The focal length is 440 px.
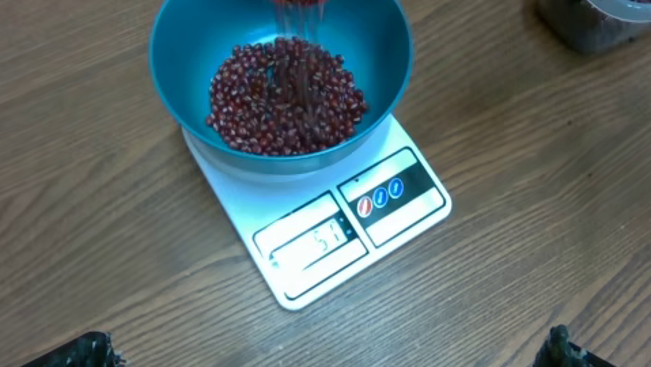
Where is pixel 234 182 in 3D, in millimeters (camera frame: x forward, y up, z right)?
(333, 0, -68)

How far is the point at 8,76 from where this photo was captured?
1.292 feet

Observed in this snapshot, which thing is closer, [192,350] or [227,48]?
[192,350]

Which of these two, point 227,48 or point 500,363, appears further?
point 227,48

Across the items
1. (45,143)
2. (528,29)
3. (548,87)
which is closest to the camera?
(45,143)

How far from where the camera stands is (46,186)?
0.353 meters

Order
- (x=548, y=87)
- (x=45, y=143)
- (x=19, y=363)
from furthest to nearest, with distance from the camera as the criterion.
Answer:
(x=548, y=87)
(x=45, y=143)
(x=19, y=363)

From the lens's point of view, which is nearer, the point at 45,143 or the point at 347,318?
the point at 347,318

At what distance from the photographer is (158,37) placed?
0.938 ft

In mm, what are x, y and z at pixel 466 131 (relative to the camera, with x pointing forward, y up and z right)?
(382, 45, 123)

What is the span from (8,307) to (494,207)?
14.75 inches

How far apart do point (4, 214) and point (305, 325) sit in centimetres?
25.0

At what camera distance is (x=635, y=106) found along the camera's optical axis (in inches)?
15.64

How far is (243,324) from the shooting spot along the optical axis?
0.315m

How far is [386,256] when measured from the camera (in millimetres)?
337

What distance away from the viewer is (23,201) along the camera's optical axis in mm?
348

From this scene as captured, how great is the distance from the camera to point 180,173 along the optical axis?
361 millimetres

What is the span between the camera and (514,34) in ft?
1.396

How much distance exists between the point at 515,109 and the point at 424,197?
0.132m

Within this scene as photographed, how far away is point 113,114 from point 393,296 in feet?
0.911

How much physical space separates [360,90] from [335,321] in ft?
0.575

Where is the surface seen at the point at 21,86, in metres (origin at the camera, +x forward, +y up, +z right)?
(0.390, 0.085, -0.266)

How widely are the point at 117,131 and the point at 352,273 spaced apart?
0.756ft
